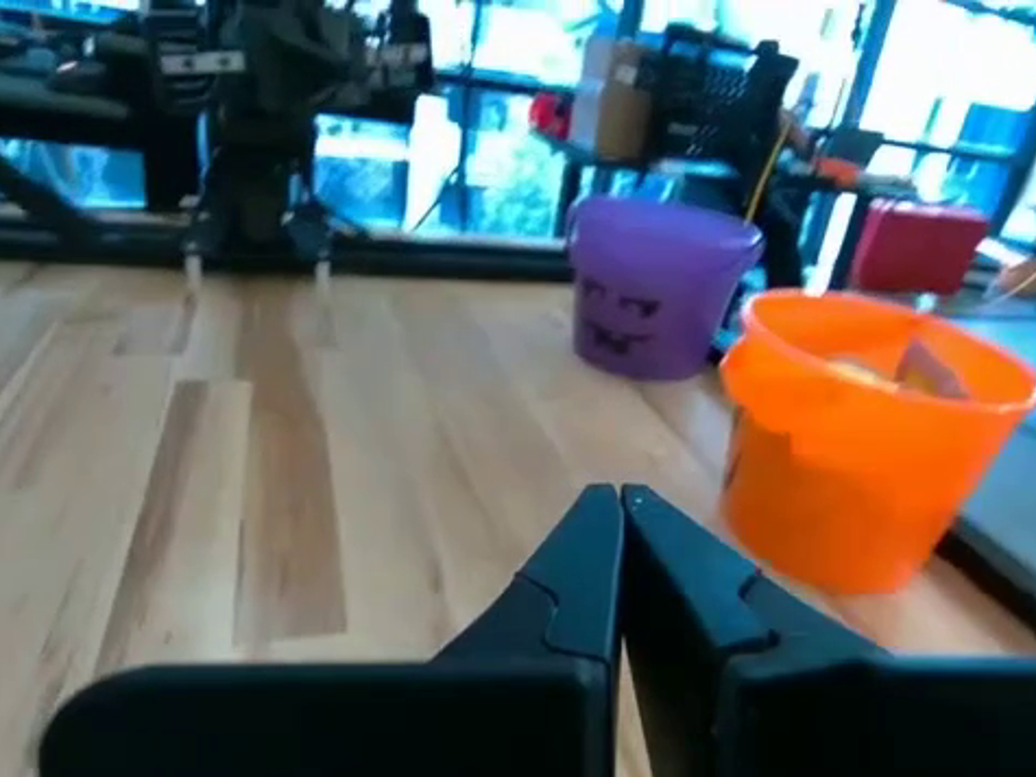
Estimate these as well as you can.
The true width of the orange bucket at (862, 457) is 12.8 centimeters.
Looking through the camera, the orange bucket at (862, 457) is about 31.2 centimeters away.
